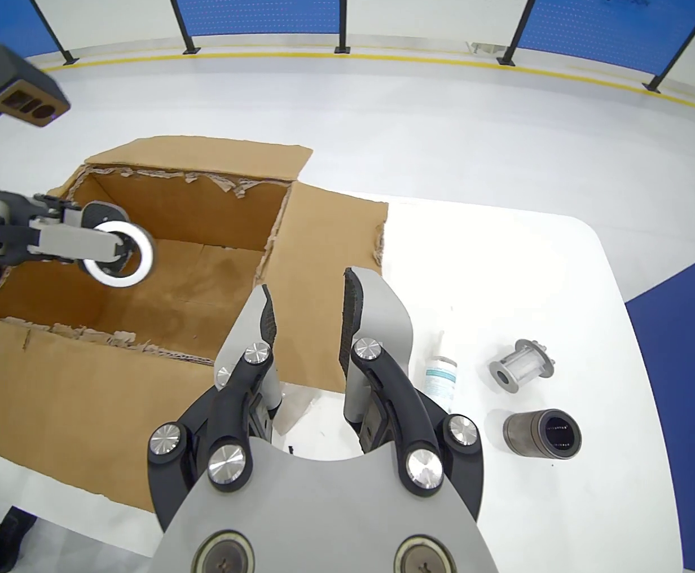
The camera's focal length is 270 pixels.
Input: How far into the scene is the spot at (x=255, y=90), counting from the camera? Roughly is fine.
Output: 2.0 meters
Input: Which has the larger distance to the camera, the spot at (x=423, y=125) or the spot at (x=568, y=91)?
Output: the spot at (x=568, y=91)
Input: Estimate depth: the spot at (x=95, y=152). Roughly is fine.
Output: 1.6 meters
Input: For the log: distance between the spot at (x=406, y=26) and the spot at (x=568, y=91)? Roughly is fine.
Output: 1.5 meters
